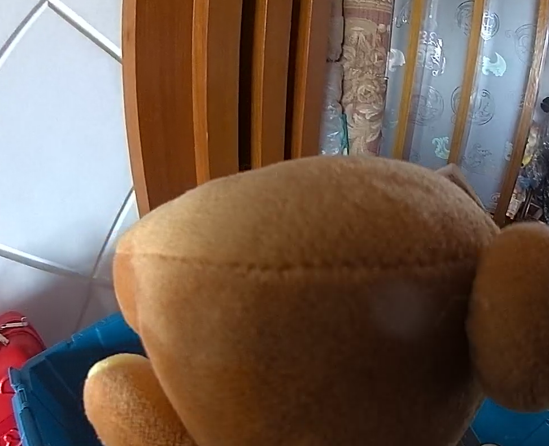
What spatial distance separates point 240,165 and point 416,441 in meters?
0.771

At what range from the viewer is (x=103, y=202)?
0.686 metres

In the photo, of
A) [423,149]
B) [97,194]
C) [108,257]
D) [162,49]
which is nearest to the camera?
[162,49]

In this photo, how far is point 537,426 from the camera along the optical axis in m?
0.226

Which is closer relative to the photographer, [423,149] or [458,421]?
[458,421]

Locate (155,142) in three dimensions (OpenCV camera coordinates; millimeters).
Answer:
(-224, -158, 621)

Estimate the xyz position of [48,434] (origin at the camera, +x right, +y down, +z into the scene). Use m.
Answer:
(-0.233, 0.186, 0.240)

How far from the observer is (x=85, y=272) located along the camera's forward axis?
0.689 meters

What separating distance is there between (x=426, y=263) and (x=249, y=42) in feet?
2.477

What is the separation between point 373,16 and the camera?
2.877 feet

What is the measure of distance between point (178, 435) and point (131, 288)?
3.1cm

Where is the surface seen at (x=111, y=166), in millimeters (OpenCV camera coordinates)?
(-344, -133, 675)

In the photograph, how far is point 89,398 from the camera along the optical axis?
0.064m

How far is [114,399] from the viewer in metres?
0.062

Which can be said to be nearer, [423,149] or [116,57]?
[116,57]

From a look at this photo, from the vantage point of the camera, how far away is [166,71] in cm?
58.1

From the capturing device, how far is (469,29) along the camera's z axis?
0.942 metres

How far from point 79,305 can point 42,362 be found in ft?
1.375

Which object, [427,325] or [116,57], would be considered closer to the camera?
[427,325]

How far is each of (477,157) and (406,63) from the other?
428 millimetres

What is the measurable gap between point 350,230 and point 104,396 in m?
0.061

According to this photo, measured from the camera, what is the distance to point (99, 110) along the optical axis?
0.611 meters

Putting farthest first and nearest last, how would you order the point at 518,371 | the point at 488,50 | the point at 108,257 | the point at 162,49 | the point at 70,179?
the point at 488,50, the point at 108,257, the point at 70,179, the point at 162,49, the point at 518,371
